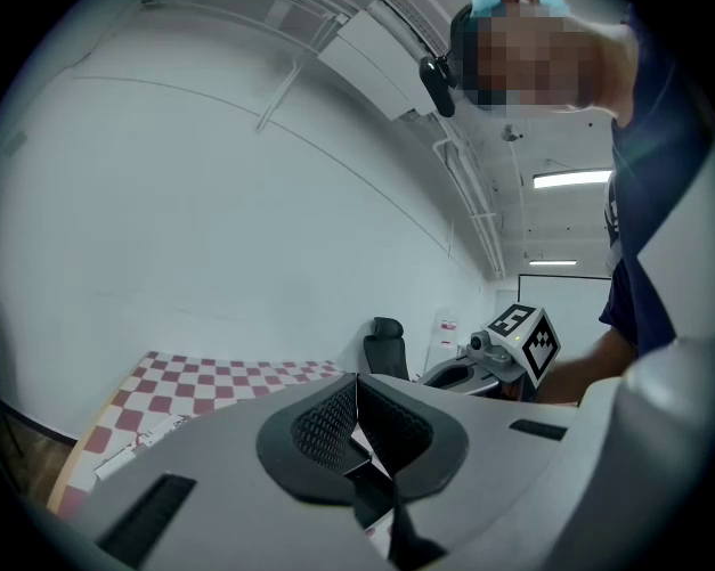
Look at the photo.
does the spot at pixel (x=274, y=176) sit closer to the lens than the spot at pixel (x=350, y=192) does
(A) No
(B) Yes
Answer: B
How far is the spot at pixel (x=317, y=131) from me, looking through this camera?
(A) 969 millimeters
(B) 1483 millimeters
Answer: A
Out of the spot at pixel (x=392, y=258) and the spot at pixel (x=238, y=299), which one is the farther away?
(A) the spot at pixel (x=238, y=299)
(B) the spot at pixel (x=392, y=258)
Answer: B
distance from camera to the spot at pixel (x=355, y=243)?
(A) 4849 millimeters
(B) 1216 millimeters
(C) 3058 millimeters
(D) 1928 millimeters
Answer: B
